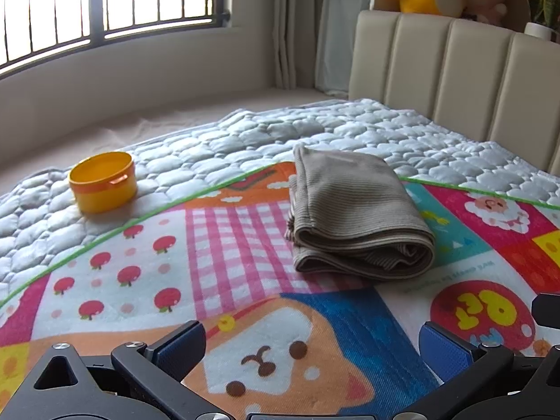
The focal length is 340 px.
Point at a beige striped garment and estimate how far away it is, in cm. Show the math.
Location: (355, 212)
Edge pixels: (290, 207), (425, 222)
Apparent span = √((425 - 290)² + (222 - 207)²) = 136 px
Physical span ≈ 14.8 cm
Distance from the camera = focal length × physical span / apparent span = 340 × 14.8 / 136 = 37.0 cm
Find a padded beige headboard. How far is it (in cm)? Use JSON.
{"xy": [511, 78], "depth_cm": 64.9}
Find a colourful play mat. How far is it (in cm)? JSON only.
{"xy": [230, 261], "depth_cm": 34.8}
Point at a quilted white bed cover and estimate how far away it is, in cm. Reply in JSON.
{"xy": [265, 136], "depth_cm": 69.7}
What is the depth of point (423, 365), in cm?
26.8
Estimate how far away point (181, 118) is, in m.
1.202
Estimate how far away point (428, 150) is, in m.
0.688
